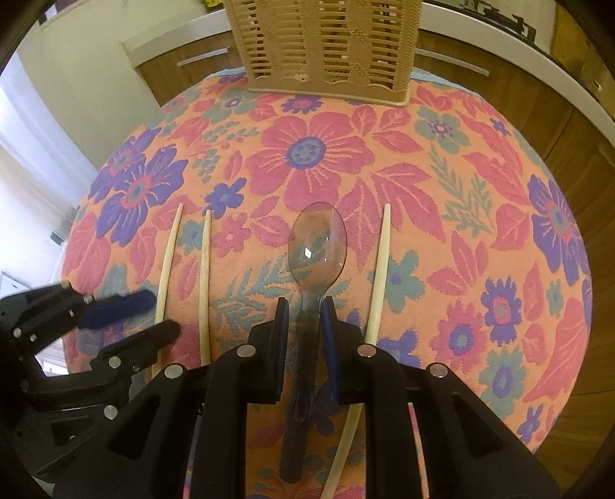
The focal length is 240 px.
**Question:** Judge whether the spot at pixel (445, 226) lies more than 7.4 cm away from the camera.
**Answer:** yes

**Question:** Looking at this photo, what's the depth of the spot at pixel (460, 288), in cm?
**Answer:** 12.3 cm

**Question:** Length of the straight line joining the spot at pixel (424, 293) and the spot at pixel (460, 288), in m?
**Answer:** 0.026 m

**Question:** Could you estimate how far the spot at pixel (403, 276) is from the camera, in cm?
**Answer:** 13.1 cm

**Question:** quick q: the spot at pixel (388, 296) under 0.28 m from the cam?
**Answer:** yes

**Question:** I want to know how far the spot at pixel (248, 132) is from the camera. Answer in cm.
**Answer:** 19.8 cm

